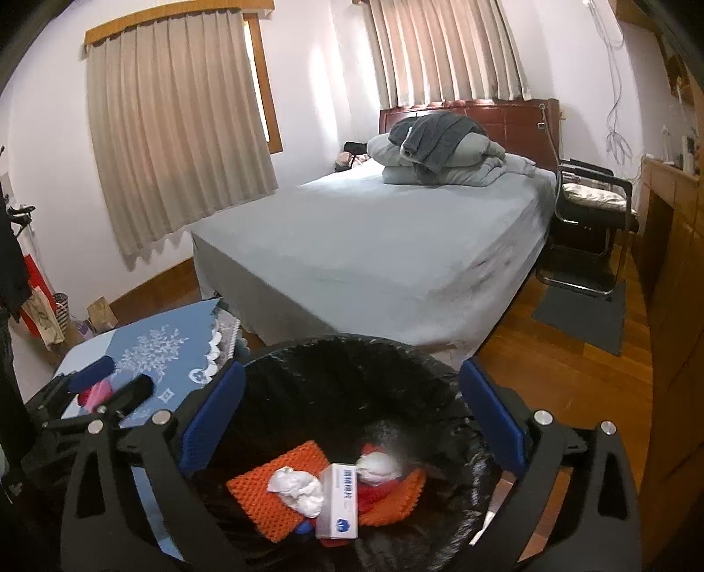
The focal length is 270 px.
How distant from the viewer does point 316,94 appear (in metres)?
2.345

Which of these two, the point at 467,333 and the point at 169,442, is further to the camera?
the point at 467,333

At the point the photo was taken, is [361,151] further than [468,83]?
Yes

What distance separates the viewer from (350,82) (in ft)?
7.981

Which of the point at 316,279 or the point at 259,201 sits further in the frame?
the point at 259,201

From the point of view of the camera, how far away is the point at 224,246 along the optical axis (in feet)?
3.556

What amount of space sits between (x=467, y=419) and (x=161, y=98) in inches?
101.09

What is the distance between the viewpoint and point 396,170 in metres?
1.471

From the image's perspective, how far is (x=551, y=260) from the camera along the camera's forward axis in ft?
4.235

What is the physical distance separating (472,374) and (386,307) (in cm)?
40.5

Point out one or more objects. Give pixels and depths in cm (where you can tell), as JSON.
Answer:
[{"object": "small white box", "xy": [341, 500], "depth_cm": 24.4}, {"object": "black chair", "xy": [590, 211]}, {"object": "grey bed", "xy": [396, 247], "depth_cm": 68.3}, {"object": "black-lined trash bin", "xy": [352, 352], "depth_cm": 33.2}]

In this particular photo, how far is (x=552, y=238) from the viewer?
139.0cm

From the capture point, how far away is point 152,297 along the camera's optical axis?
6.023 feet

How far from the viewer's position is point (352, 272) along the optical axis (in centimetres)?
60.6

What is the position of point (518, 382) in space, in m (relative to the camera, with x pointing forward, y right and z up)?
(0.744, 0.551, -0.313)

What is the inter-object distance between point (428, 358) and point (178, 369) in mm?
379

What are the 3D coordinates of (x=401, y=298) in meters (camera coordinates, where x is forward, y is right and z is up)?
(0.507, 0.090, -0.018)

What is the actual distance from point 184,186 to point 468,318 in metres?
2.196
